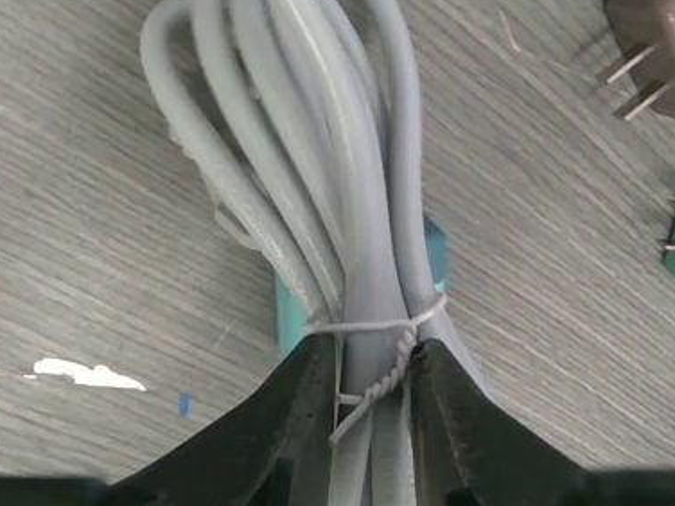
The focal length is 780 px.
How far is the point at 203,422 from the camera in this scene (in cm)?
22.5

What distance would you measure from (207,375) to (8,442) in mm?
54

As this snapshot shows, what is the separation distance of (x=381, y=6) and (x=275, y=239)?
0.215 feet

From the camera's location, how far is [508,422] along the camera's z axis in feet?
0.32

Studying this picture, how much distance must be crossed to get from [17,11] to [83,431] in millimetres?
110

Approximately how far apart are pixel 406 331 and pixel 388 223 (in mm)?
19

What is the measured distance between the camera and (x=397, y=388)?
136 mm

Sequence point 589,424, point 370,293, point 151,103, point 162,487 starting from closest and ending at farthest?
point 162,487 < point 370,293 < point 151,103 < point 589,424

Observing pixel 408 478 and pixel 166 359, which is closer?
pixel 408 478

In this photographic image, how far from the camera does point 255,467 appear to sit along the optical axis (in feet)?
0.28

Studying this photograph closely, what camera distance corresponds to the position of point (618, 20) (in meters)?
0.21

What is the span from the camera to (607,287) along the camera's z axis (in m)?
0.25

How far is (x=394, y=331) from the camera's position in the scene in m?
0.14

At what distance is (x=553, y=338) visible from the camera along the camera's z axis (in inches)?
9.94

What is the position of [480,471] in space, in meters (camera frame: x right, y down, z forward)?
(0.015, 0.023, 0.080)

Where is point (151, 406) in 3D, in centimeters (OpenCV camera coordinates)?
(-5.1, 4.3, 21.8)

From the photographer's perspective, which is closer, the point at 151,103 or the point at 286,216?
the point at 286,216

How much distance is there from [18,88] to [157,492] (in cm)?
13.2

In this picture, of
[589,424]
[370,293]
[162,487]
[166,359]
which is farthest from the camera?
[589,424]

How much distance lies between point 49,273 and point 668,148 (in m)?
0.18

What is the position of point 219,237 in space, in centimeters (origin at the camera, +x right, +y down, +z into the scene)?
(-3.0, -0.4, 20.6)

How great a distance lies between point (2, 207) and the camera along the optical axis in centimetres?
18.8

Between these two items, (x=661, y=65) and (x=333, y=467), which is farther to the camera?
(x=661, y=65)
